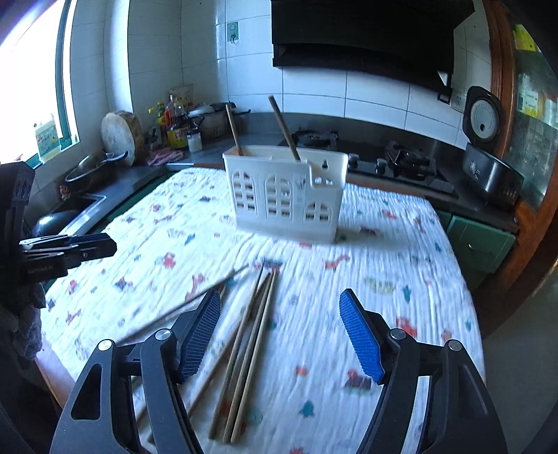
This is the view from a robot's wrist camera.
Depth-wise, which is further back, the spot at pixel x=175, y=180 or the white utensil caddy located at x=284, y=193?
[a] the spot at pixel x=175, y=180
[b] the white utensil caddy located at x=284, y=193
Answer:
a
Let me know the depth of the spot at pixel x=120, y=151.
[a] 29.8 in
[b] 15.0 in
[c] 7.5 in
Answer:
a
Is the spot at pixel x=345, y=242 in excess of 10 in from the lens?
[a] Yes
[b] No
Answer:
a
I want to know how far the spot at pixel x=402, y=116 is from the camera.
[a] 168.3 in
[b] 56.5 in
[c] 97.5 in
[d] 32.7 in
Answer:
d
How far away from the viewer does the spot at pixel x=201, y=272 sit?
[a] 2.4 in
[b] 7.2 in
[c] 12.5 in
[d] 4.2 in
Answer:
c
How far does the spot at pixel x=345, y=242 sit from the white utensil caddy located at x=284, y=193?
[a] 3.5 in
[b] 8.6 in
[c] 5.5 in
[d] 2.2 in
Answer:
c
I want to know how far the spot at pixel x=207, y=140 is from the camera.
[a] 22.6 in
[b] 125.2 in
[c] 39.9 in
[d] 70.7 in
Answer:
c
Is the spot at pixel x=395, y=171 at less than 10 in from the camera?
[a] Yes
[b] No
Answer:
b
